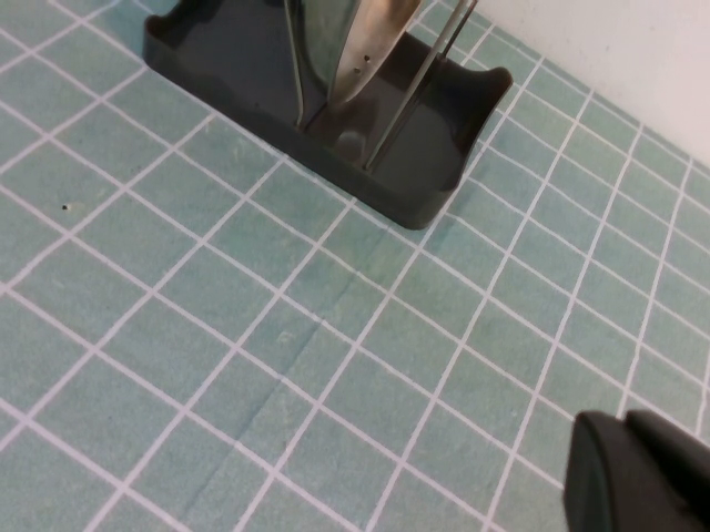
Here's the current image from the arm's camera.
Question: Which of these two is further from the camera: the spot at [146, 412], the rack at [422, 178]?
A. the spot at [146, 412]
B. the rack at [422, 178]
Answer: B.

